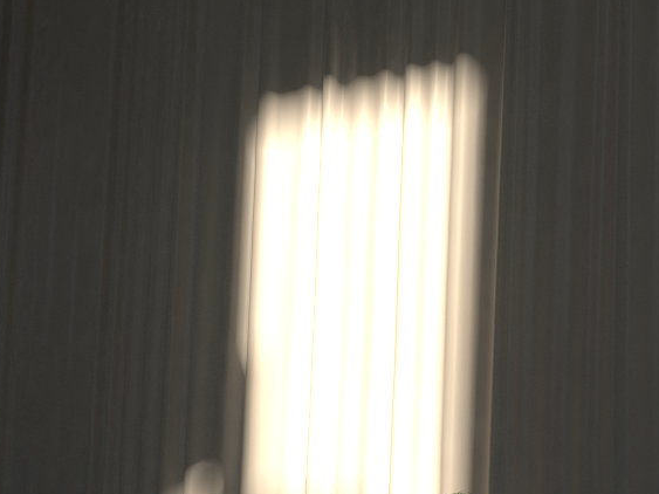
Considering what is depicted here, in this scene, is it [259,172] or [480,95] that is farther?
[259,172]

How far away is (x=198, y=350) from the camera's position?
8114 millimetres

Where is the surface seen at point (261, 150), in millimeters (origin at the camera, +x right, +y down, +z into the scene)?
(-531, -731, 8208)

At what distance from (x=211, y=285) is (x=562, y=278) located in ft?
9.12

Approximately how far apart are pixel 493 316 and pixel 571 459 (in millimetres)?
1066

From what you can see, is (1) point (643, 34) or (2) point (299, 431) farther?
(2) point (299, 431)

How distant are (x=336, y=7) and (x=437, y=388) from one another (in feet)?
9.72

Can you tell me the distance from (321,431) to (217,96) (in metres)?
2.89

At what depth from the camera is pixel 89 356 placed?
8.75 metres

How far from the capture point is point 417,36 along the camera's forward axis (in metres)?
7.80

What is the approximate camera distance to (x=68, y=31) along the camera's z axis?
955cm

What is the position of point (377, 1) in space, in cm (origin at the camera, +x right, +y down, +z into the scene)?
(33, -175, 804)

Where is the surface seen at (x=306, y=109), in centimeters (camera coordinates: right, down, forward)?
(-19, -102, 812)

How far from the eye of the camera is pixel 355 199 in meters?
7.75

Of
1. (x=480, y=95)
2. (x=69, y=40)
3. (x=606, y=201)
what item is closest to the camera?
(x=606, y=201)

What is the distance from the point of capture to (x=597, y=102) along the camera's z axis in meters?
7.04

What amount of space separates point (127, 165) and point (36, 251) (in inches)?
47.2

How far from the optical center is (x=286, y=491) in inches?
295

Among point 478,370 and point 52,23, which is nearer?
point 478,370

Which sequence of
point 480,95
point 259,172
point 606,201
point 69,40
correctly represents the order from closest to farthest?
point 606,201 → point 480,95 → point 259,172 → point 69,40

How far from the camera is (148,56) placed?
9.01 meters

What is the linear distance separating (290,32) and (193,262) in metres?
1.91

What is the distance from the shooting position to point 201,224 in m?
8.35
